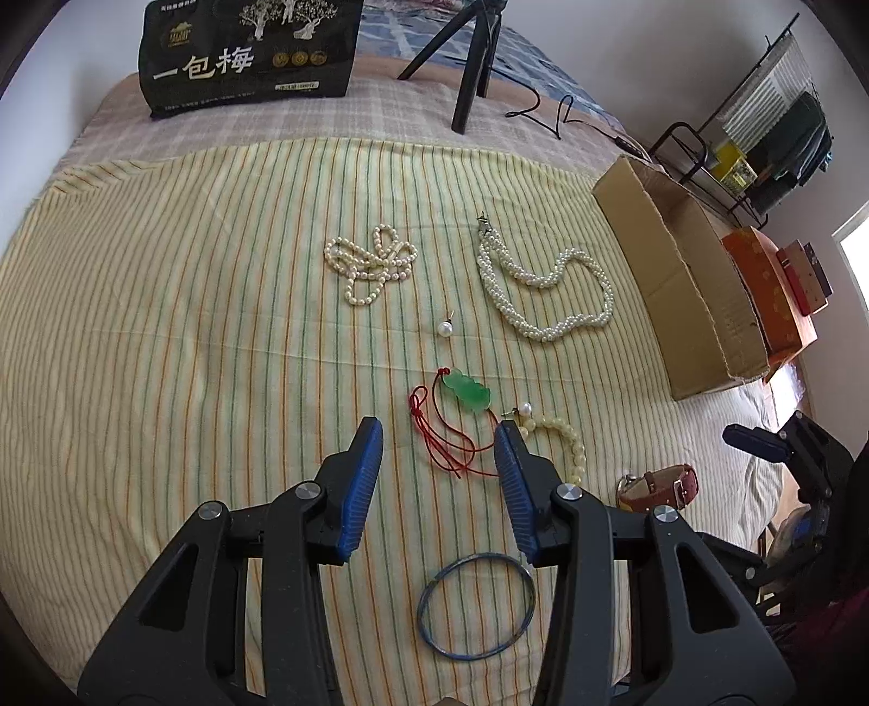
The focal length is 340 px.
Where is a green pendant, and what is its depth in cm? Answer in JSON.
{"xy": [467, 394], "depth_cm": 18.1}
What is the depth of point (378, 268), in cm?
20.1
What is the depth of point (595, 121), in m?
0.482
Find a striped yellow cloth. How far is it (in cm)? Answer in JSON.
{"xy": [163, 326], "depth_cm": 14.1}
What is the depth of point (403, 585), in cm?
13.3
